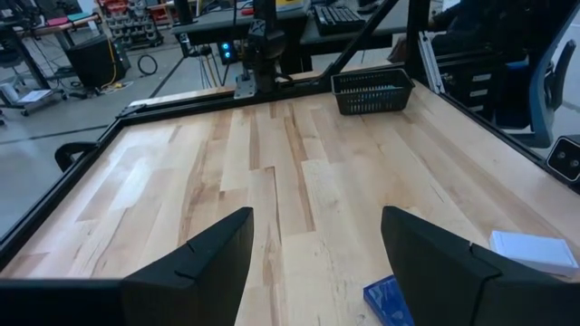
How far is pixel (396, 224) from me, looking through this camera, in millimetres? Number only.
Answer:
94
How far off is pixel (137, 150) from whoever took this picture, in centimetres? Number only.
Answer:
59.4
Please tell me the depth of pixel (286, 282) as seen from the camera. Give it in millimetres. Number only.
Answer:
305
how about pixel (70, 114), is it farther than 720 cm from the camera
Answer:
no
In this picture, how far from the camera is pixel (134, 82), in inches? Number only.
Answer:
159.3
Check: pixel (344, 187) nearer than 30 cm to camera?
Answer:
no
